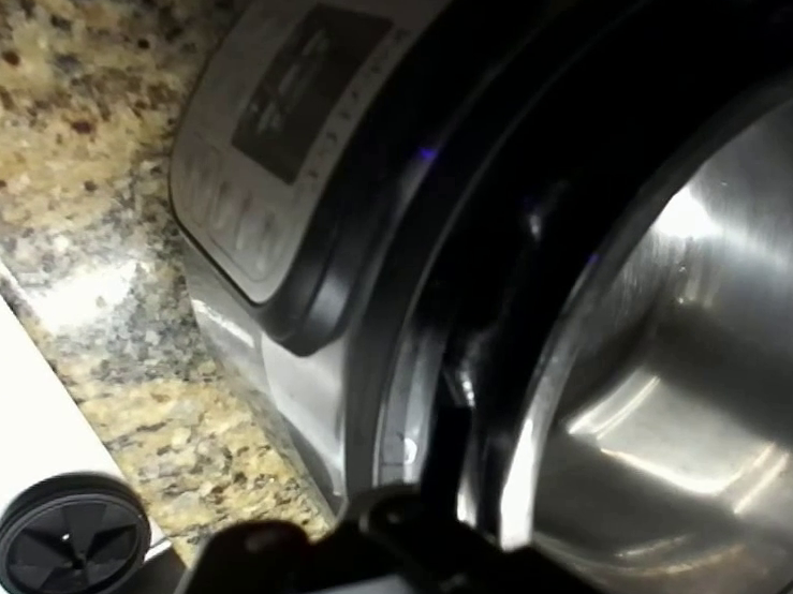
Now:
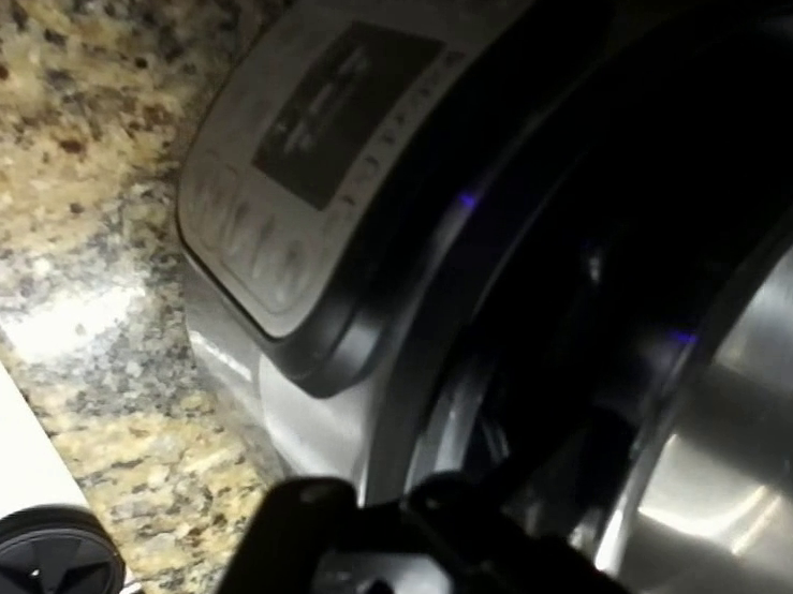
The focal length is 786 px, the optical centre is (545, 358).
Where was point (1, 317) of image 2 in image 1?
[27, 293]
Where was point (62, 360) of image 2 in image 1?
[85, 331]
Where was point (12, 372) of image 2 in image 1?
[39, 344]
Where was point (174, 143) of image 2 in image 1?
[177, 120]
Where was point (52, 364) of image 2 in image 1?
[75, 335]
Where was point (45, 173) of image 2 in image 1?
[59, 153]
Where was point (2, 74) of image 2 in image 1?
[14, 60]
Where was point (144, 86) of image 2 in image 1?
[147, 66]
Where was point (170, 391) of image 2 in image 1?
[187, 358]
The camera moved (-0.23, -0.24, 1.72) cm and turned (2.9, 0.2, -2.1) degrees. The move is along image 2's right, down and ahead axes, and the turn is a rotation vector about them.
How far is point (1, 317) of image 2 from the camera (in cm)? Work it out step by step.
In image 1: (27, 293)
Lens distortion: small
Without the rotation = (27, 293) rotated by (-2.9, -0.2, 2.1) degrees = (27, 314)
Disparity in x = 27 − 1 = 26 px
Pixels from centre = 27 − 545 = -518 px
Depth = (focal length × move right − pixels from centre × move ahead) / disparity = (786 × (-0.23) − (-518) × 1.72) / 26 = (-180.78 − (-890.96)) / 26 = 710.18 / 26 = 27.3 cm
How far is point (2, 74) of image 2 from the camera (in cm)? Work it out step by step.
In image 1: (14, 60)
Lens distortion: small
Without the rotation = (14, 60) rotated by (-2.9, -0.2, 2.1) degrees = (30, 85)
Disparity in x = 30 − 2 = 28 px
Pixels from centre = 30 − 545 = -515 px
Depth = (focal length × move right − pixels from centre × move ahead) / disparity = (786 × (-0.23) − (-515) × 1.72) / 28 = (-180.78 − (-885.8)) / 28 = 705.02 / 28 = 25.2 cm
